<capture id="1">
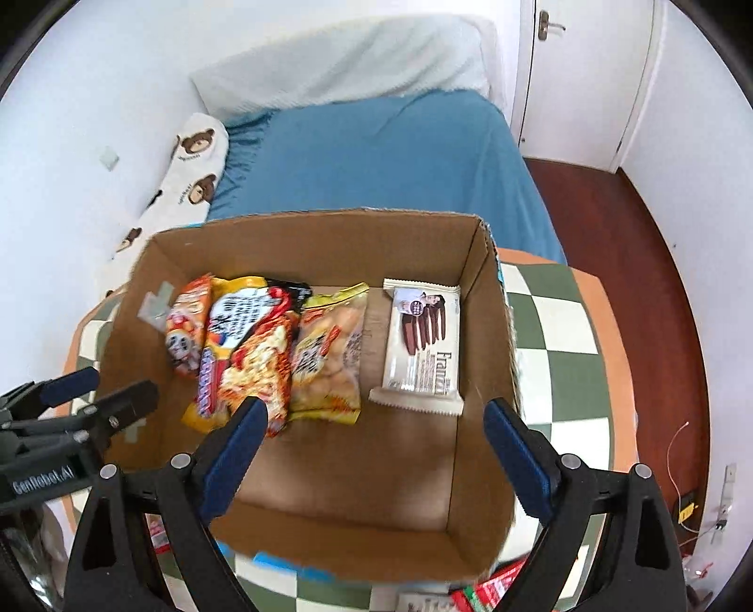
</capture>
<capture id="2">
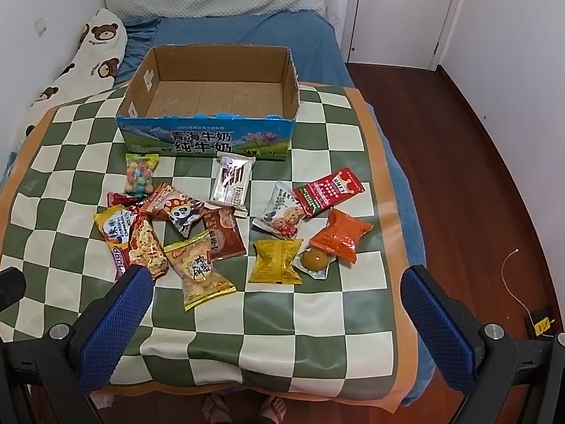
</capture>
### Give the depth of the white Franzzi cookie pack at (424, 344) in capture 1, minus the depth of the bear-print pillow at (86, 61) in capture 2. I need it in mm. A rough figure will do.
-1061 mm

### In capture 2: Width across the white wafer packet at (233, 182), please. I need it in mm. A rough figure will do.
70 mm

